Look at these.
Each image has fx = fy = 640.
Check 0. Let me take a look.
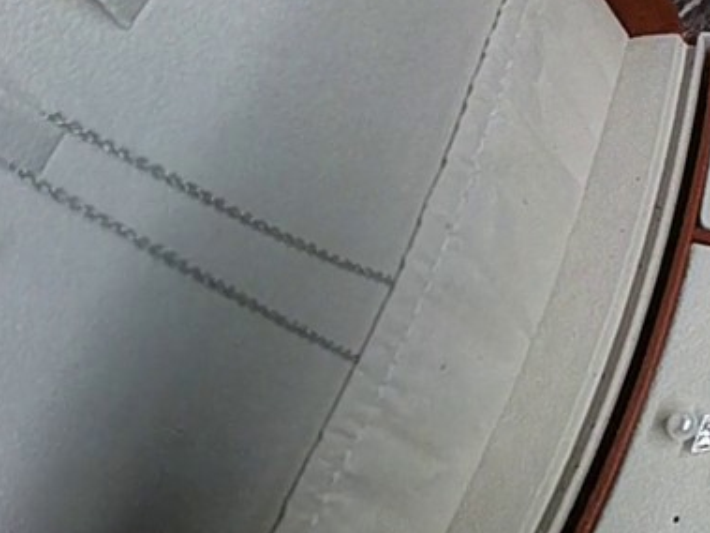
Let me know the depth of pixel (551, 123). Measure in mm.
154

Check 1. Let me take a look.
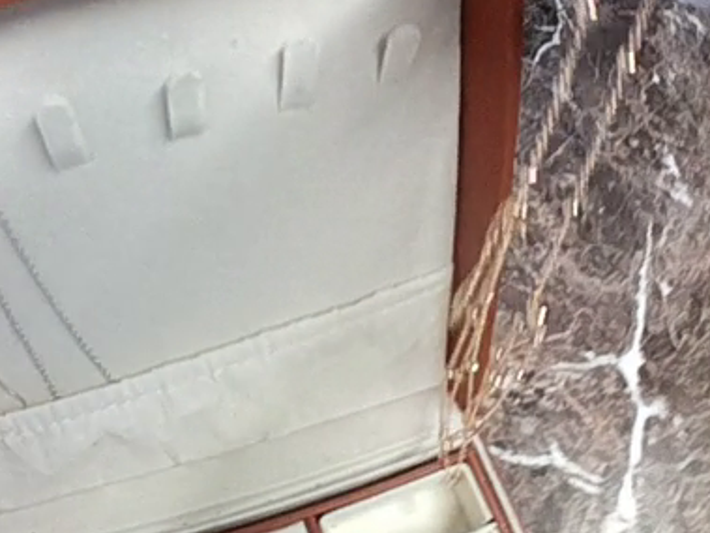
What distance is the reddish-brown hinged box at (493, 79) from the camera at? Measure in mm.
148

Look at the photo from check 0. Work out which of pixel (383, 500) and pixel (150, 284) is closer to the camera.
pixel (150, 284)

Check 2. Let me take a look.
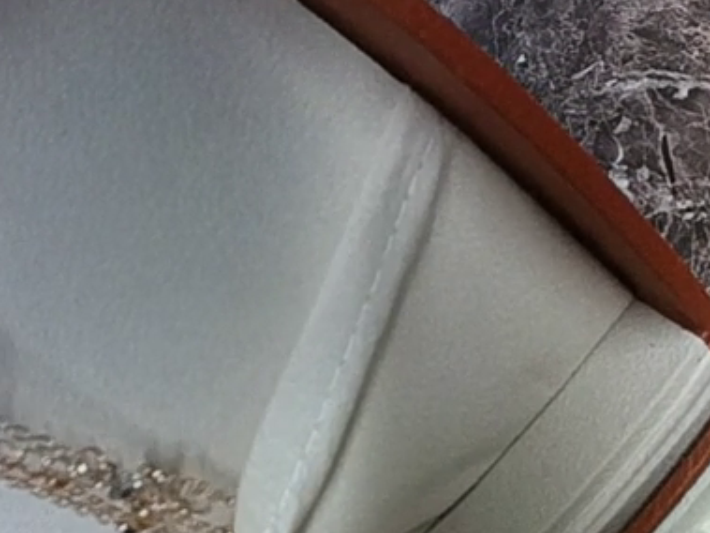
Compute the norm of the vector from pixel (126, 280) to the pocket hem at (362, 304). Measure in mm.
33

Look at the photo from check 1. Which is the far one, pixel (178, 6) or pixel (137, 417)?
pixel (137, 417)

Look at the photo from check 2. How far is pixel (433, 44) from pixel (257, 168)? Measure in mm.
29

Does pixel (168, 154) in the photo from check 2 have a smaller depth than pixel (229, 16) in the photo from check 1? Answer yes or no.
yes

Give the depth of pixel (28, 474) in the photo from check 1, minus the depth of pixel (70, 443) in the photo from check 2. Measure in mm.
88

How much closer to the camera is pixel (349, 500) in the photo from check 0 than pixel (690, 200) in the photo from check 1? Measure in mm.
257

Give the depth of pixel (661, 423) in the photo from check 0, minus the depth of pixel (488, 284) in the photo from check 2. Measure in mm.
35

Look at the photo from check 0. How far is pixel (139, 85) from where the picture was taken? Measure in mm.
86

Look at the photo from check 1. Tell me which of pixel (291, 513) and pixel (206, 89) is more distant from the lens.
pixel (291, 513)

